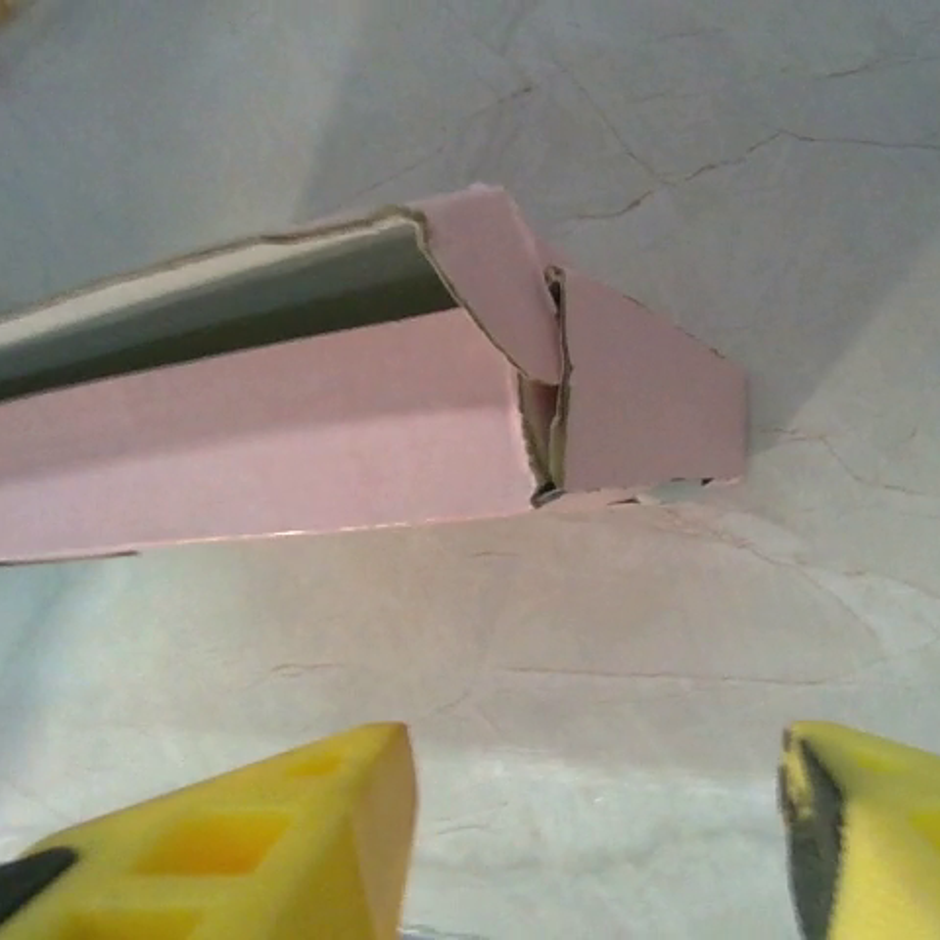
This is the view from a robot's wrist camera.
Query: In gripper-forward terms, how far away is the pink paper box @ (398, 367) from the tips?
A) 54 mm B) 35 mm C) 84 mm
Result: B
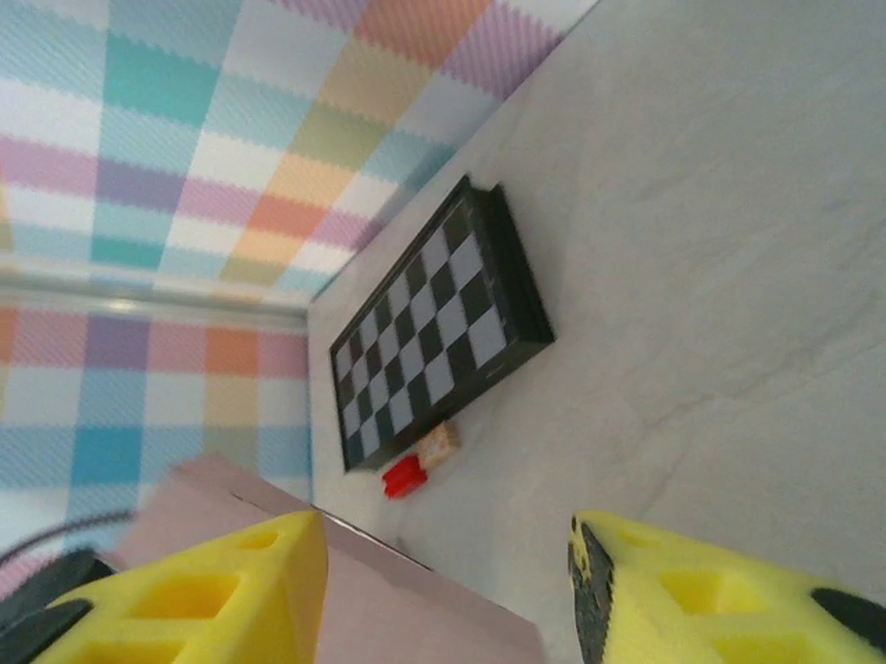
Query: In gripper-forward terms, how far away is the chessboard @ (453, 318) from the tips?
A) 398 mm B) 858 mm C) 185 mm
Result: A
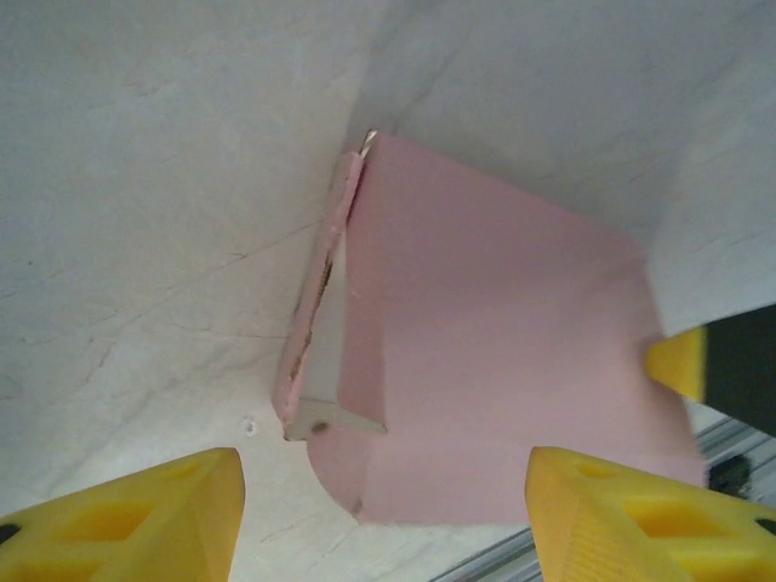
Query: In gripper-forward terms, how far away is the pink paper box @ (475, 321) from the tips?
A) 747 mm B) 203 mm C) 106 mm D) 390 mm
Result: C
